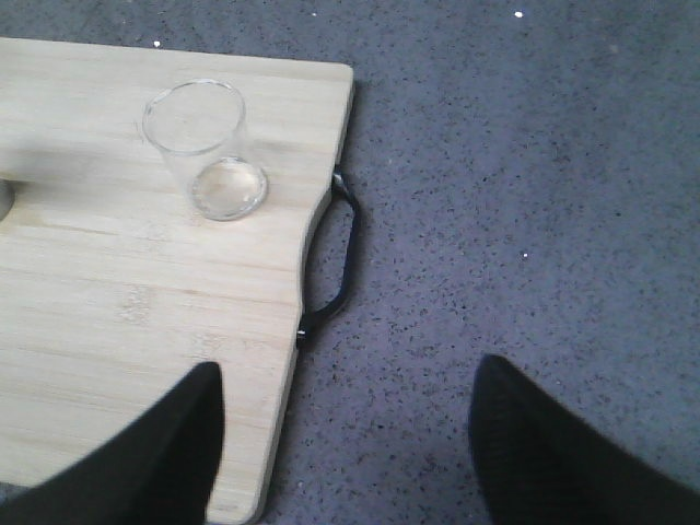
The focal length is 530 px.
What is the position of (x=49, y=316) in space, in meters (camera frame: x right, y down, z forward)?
(-0.153, 0.033, 0.270)

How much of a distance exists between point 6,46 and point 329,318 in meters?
0.305

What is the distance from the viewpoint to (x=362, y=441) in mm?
251

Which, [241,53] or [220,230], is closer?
[220,230]

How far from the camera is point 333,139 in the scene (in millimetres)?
325

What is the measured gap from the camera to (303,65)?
0.359 meters

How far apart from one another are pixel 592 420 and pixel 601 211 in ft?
0.402

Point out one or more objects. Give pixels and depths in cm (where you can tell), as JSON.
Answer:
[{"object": "black handle", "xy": [352, 243], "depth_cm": 29.7}, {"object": "beaker", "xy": [205, 148]}]

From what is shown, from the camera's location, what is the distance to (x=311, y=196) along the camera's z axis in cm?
30.5

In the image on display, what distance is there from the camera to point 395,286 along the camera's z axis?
292mm

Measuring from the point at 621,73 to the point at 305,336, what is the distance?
0.283 m

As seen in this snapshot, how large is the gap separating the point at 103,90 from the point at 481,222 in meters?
0.258

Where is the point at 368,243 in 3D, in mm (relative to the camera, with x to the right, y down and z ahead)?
(8, -5, 307)

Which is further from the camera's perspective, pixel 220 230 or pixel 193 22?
pixel 193 22

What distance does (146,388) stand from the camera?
9.84 inches

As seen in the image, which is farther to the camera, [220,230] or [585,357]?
[220,230]

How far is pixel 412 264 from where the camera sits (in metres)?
0.299

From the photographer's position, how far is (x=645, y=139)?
1.112 ft
